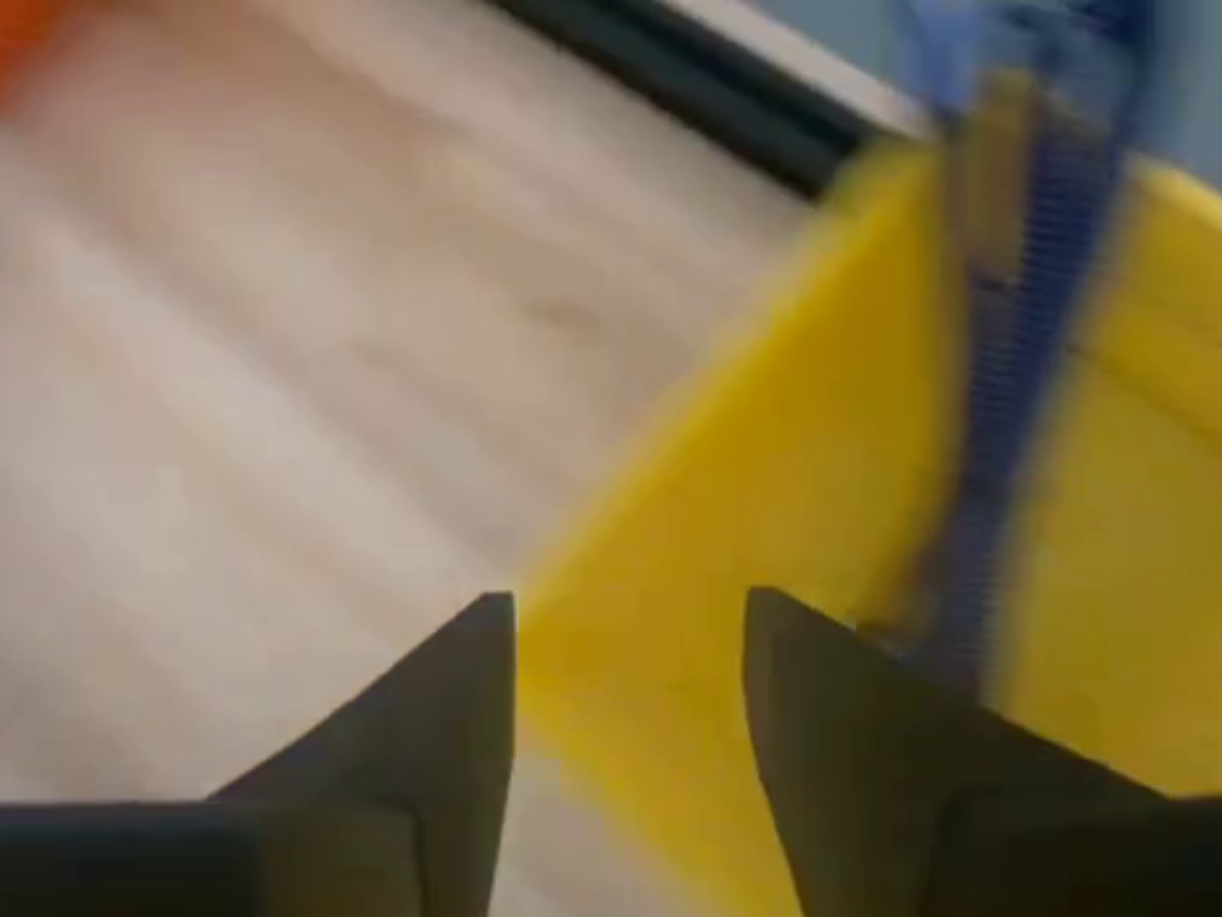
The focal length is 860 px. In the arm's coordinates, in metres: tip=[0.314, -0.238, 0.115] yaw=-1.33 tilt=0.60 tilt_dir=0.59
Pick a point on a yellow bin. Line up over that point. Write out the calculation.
Yellow bin: pixel (1207, 565)
Going straight down, the gripper lands at: (697, 641)
Gap right in the image ≈ 0.115 m
Gap up in the image ≈ 0.016 m
Image right, in the arm's axes = (cos(yaw), sin(yaw)) = (cos(-1.33), sin(-1.33)) = (0.238, -0.971)
Image up, in the arm's axes = (-sin(yaw), cos(yaw)) = (0.971, 0.238)
Move = gap right × image right + gap up × image up = 0.115 × (0.238, -0.971) + 0.016 × (0.971, 0.238) = (0.043, -0.108) m
Goal = tip + move = (0.314, -0.238) + (0.043, -0.108) = (0.357, -0.346) m
Length of the move = √(0.043² + (-0.108)²) = 0.116 m
Lined up before moving (within 0.02 m)? 0.116 ≥ 0.02, so no
